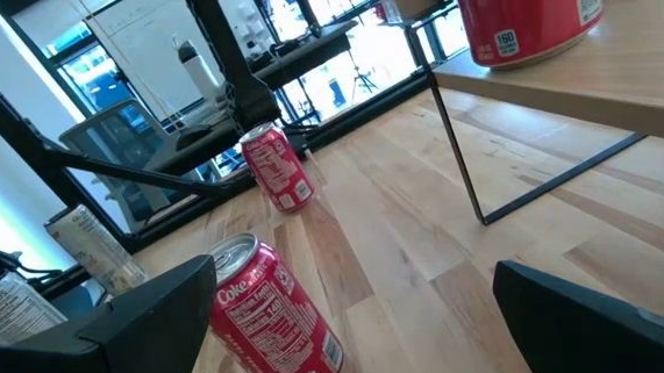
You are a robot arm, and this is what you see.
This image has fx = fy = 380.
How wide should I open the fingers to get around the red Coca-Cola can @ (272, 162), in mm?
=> About 64 mm.
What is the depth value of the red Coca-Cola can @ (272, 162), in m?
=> About 0.519 m.
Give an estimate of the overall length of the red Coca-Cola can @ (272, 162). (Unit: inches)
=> About 5.0 in.
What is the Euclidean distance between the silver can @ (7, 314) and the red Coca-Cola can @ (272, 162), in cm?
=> About 32.5 cm.
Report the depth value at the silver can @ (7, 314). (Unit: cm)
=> About 35.4 cm.
